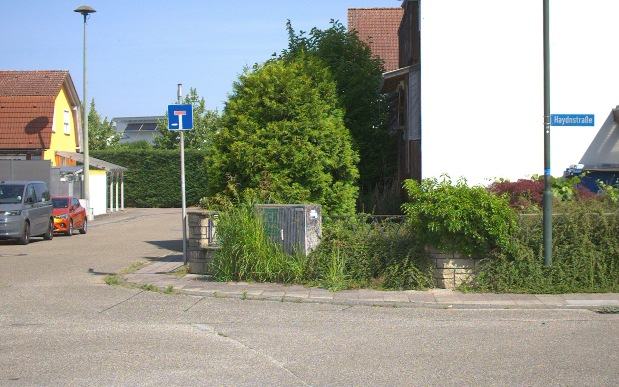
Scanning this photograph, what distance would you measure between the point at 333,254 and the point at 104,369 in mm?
7172

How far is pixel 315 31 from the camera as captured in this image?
95.6 feet

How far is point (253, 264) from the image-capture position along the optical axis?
52.9 feet

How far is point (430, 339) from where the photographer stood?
407 inches

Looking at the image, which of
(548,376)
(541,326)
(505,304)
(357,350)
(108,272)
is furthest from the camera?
(108,272)

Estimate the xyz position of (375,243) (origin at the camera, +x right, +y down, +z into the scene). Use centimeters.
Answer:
(94, 74, 1528)

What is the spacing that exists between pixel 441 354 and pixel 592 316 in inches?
124

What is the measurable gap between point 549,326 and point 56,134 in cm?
5314

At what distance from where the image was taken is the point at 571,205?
1480 centimetres

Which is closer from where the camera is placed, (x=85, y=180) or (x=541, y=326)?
(x=541, y=326)

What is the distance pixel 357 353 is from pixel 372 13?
51.4 metres

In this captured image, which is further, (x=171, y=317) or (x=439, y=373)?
(x=171, y=317)

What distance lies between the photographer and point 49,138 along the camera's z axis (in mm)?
61299

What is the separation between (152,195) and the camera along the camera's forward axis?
7989 cm

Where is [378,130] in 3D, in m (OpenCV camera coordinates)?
(1.78, -1.46, 27.62)

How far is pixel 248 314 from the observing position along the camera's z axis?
12.4 meters

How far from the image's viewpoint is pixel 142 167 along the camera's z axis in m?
79.6

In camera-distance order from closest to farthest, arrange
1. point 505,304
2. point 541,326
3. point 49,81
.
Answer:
1. point 541,326
2. point 505,304
3. point 49,81

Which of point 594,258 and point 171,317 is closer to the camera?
point 171,317

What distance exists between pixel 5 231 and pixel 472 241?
20.7m

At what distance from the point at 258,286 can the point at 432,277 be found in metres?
2.65

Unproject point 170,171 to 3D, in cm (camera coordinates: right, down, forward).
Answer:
(-985, -133, 7947)

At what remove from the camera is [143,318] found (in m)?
12.2
